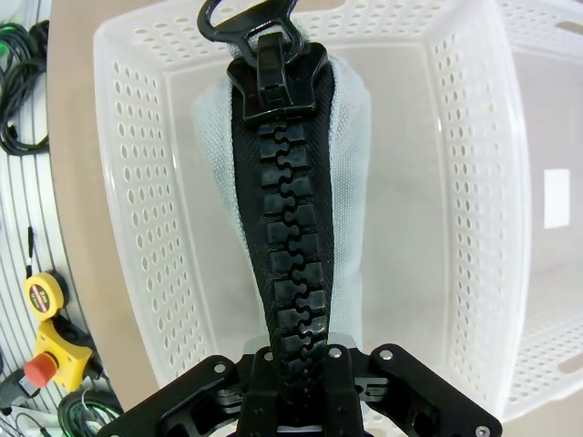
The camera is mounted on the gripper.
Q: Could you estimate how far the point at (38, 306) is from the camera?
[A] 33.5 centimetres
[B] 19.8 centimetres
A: A
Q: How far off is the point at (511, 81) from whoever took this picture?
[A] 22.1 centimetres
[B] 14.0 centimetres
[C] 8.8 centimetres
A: B
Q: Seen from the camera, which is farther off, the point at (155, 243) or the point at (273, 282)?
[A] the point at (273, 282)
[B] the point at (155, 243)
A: B
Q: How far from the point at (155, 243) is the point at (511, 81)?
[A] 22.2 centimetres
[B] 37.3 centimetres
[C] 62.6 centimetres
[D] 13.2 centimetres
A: A
